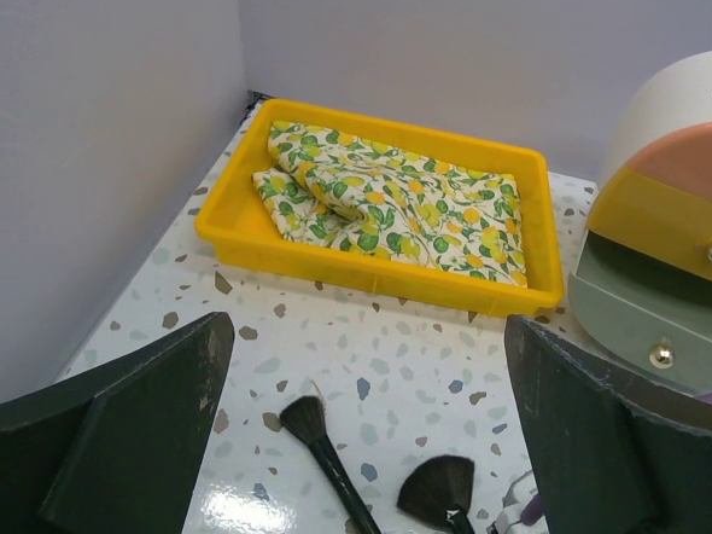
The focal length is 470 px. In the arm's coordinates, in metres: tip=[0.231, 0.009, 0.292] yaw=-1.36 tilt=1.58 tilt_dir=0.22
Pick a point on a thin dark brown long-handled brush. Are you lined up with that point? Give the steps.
Thin dark brown long-handled brush: at (436, 494)
Where the gripper would land if lowered vertically: (331, 528)
Gap right in the image ≈ 0.082 m
Gap up in the image ≈ 0.024 m
Image right, in the arm's axes = (cos(yaw), sin(yaw)) = (cos(-1.36), sin(-1.36)) = (0.209, -0.978)
Image up, in the arm's axes = (-sin(yaw), cos(yaw)) = (0.978, 0.209)
Move = gap right × image right + gap up × image up = 0.082 × (0.209, -0.978) + 0.024 × (0.978, 0.209) = (0.041, -0.075) m
New position = tip + move = (0.231, 0.009) + (0.041, -0.075) = (0.272, -0.066) m
Distance to move = √(0.041² + (-0.075)²) = 0.085 m
Lined up (within 0.02 m)? 0.085 ≥ 0.02, so no
